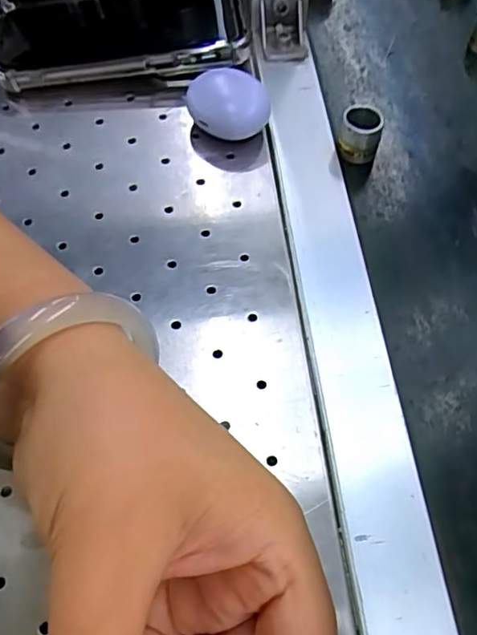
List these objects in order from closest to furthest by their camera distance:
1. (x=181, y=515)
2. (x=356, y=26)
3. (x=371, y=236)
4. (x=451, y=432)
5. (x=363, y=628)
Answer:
(x=181, y=515), (x=363, y=628), (x=451, y=432), (x=371, y=236), (x=356, y=26)

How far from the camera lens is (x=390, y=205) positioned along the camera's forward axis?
0.329 meters

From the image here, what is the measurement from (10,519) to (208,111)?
254 mm

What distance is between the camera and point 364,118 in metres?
0.339

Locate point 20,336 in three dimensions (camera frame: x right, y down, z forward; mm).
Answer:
(-63, 7, 163)

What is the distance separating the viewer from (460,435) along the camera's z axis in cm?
24.9

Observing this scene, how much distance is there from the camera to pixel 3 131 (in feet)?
1.187

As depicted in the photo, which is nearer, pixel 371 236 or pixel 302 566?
pixel 302 566

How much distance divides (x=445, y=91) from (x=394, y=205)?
0.371ft

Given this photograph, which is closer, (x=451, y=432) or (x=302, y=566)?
(x=302, y=566)

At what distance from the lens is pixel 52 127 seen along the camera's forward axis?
36.0 cm

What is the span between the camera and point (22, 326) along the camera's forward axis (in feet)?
0.537

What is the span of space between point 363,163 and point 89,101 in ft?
0.576

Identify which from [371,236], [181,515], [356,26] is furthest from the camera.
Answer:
[356,26]

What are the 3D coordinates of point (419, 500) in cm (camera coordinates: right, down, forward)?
(8.1, 8.2, 22.5)

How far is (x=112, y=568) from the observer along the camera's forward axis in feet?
0.387

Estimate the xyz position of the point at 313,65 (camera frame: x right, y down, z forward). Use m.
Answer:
(0.050, -0.158, 0.383)

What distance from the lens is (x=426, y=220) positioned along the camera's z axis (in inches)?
12.59

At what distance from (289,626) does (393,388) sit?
15.0cm

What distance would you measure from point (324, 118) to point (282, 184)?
6.8 cm

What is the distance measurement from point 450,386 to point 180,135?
0.220 m

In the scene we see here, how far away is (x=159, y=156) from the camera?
34.5 cm
